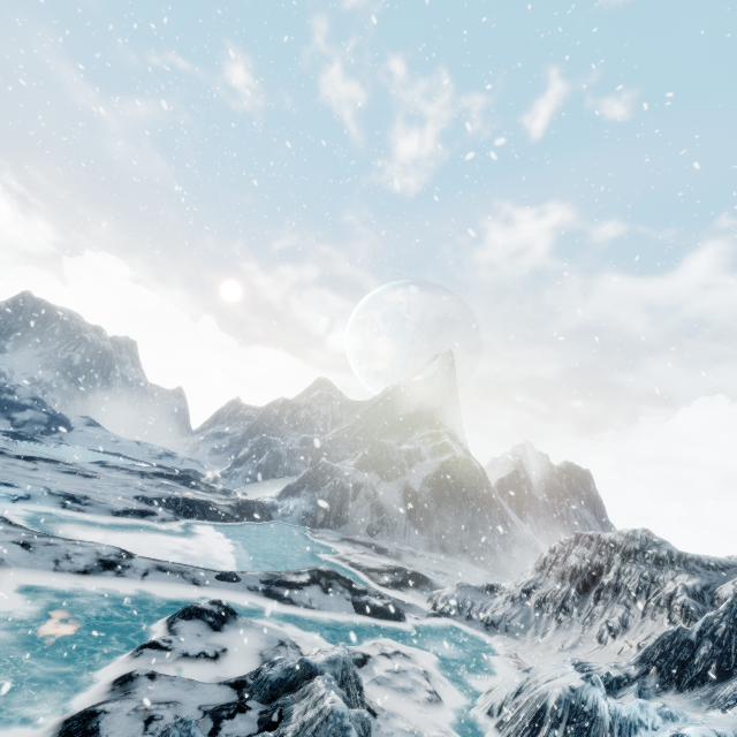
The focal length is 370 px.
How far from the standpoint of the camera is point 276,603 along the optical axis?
11344 millimetres

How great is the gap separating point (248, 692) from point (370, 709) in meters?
2.38

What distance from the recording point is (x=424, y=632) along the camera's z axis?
12.9 meters

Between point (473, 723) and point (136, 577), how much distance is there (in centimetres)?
924

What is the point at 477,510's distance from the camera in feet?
124

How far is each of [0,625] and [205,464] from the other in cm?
6369

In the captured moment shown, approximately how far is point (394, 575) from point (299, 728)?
15.3m

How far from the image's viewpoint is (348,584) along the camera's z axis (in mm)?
13695

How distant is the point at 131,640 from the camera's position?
7.77 meters

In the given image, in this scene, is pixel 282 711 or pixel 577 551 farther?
pixel 577 551

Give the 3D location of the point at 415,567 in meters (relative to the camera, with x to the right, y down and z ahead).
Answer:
(3.08, 13.13, 24.36)

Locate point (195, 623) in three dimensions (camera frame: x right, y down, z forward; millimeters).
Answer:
(-3895, 5732, 8281)

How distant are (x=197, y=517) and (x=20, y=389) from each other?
5471 cm

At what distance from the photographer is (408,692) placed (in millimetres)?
7996

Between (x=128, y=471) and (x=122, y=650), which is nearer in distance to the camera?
(x=122, y=650)

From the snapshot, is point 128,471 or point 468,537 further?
point 468,537

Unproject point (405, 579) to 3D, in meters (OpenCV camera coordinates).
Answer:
(1.85, 10.43, 18.19)

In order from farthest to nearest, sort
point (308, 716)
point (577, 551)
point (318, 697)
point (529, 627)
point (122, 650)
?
point (577, 551), point (529, 627), point (122, 650), point (318, 697), point (308, 716)

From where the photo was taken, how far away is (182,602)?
32.8 ft

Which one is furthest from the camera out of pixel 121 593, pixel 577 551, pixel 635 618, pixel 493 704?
pixel 577 551

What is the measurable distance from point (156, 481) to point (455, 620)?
25.8m

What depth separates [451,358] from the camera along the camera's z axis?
7312cm

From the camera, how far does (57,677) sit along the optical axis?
6.12 meters
